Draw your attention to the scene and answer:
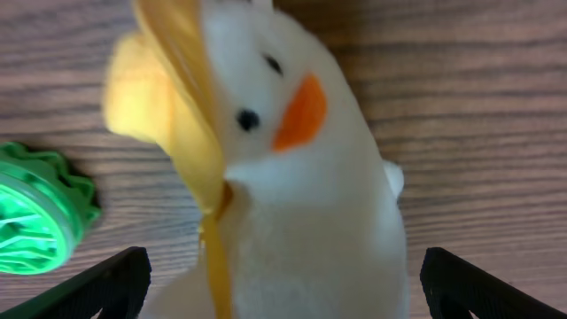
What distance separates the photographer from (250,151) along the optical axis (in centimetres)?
6.4

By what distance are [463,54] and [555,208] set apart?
0.094 m

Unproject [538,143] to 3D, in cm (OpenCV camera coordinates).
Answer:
(10.4, -0.6, 11.5)

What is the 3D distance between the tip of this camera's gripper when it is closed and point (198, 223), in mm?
56

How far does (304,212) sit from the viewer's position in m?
0.072

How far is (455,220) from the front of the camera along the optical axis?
0.135 metres

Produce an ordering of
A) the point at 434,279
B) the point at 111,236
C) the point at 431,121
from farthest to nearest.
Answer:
the point at 111,236 > the point at 431,121 > the point at 434,279

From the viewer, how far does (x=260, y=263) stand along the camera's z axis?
0.071 meters

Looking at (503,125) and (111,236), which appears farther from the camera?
(111,236)

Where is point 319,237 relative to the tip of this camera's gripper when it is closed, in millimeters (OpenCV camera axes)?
(10, -15, -22)

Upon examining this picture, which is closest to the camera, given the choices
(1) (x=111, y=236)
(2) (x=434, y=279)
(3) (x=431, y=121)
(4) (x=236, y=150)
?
(4) (x=236, y=150)

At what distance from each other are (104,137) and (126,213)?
0.127ft

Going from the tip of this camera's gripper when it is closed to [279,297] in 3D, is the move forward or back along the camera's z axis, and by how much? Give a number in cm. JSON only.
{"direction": "back", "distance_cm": 2.5}

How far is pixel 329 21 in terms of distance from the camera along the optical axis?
9.3cm

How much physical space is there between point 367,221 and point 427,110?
0.057m

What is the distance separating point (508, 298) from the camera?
0.200 feet

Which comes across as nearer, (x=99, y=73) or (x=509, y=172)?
(x=99, y=73)

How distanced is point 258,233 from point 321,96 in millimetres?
37

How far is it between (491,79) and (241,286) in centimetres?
10.9

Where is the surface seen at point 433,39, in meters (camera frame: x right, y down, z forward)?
(0.051, -0.040, 0.096)

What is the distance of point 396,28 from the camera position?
0.094 meters

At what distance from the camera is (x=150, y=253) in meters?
0.146

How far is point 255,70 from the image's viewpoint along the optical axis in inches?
2.40

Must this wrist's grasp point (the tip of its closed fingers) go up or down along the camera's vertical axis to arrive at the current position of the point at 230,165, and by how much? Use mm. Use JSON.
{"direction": "up", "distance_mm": 33}

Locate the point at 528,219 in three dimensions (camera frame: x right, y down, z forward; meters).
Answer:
(0.118, 0.029, 0.135)

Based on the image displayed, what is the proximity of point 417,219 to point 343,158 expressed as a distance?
8.4 cm
